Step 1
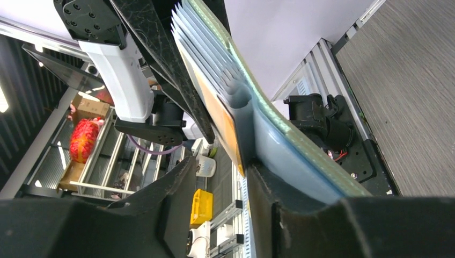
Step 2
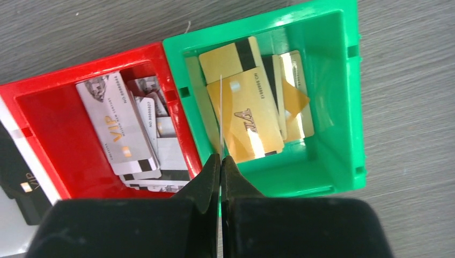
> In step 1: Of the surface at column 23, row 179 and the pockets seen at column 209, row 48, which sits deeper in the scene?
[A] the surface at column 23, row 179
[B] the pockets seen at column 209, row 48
A
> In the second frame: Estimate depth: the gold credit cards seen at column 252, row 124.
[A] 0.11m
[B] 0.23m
B
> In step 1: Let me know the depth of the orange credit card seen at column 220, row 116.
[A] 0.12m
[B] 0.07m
A
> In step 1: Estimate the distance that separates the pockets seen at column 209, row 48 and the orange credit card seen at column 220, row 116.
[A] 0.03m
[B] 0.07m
A
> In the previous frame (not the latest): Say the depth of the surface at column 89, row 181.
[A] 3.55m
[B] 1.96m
A
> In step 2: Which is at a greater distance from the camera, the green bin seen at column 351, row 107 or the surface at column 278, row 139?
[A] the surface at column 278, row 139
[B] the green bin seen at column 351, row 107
A
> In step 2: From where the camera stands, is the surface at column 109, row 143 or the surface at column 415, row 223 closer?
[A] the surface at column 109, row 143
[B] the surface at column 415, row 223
A
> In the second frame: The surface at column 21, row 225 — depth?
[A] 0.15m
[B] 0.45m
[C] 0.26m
C
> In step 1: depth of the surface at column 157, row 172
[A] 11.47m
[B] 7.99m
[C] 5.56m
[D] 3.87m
D
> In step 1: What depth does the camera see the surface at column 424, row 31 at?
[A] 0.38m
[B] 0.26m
A
